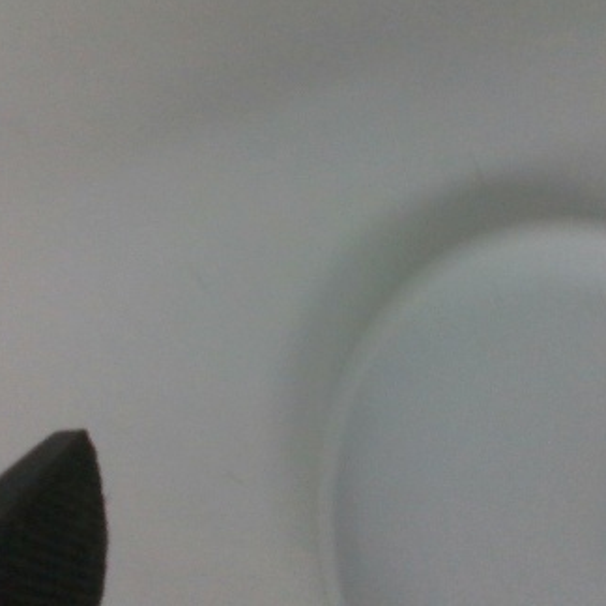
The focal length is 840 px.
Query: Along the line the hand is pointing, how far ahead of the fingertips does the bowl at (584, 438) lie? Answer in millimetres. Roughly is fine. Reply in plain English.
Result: Close to 153 mm.
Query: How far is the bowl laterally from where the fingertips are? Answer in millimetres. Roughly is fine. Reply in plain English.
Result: 82 mm to the right or so.
